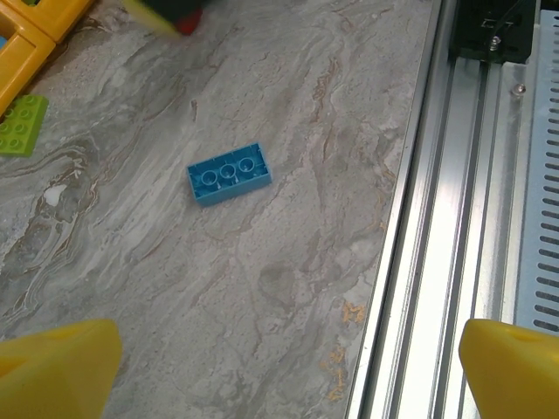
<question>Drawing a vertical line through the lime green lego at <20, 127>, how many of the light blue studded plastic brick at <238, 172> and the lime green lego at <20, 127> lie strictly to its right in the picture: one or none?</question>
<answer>one</answer>
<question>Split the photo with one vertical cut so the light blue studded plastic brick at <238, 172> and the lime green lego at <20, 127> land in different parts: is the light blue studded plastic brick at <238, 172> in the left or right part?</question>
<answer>right</answer>
